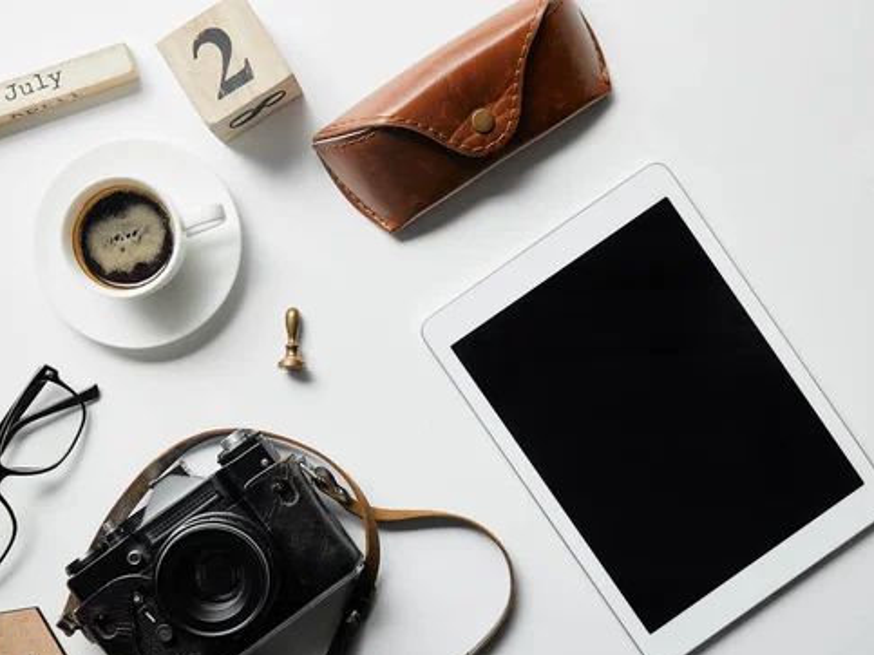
[request] How far from the camera would you say the july wooden block located at column 38, row 91 is, in cm? Round it.
[reply] Looks like 79 centimetres.
[request] Say whether the camera lens located at column 214, row 576 is located less than 39 centimetres from the camera that shot this.
[reply] No.
[request] 100 centimetres: is the digital tablet farther than that from the camera?
[reply] No.
[request] What depth would a depth sensor at the camera report for the coffee cup, in cm? Round it.
[reply] Depth: 77 centimetres.
[request] From this vantage point, how far off is the white saucer, in cm? Round it.
[reply] I'd say 79 centimetres.
[request] i need the depth for the spot at column 140, row 598
Answer in cm. Round it.
[reply] It's about 75 centimetres away.
[request] what is distance of the spot at column 328, row 382 to the camera
Answer in cm. Round it.
[reply] That's 80 centimetres.
